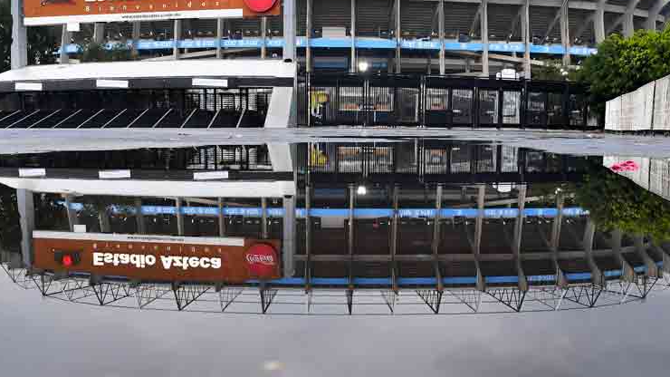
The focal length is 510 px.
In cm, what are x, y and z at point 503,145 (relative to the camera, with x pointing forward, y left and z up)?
(1311, -446, 113)

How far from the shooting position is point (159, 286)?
190cm

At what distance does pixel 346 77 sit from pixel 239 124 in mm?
6883

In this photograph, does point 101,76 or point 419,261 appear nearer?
point 419,261

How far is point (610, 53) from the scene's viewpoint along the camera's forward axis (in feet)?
98.0

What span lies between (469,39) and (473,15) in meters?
3.32

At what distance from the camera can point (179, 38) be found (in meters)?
50.9

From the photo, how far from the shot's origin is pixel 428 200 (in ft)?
14.0

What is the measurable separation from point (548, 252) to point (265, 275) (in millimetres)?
1409

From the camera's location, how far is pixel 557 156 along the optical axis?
29.0ft

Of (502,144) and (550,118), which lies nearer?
(502,144)

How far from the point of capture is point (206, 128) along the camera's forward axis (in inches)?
1024

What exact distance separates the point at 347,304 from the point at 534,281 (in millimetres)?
825

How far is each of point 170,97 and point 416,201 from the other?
26.6 metres

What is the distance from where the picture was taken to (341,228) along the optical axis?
319cm

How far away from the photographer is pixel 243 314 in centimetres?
162

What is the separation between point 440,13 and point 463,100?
20368 millimetres

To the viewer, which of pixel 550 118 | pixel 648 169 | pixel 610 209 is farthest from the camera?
pixel 550 118

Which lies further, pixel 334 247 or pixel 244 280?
pixel 334 247

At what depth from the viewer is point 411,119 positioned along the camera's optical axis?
30.8 meters

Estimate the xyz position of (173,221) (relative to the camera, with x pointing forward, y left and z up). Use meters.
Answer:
(3.20, 1.00, -0.20)

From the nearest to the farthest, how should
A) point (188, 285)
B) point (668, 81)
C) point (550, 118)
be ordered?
point (188, 285), point (668, 81), point (550, 118)

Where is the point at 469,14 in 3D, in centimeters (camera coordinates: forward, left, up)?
(5186, -1421, 1830)
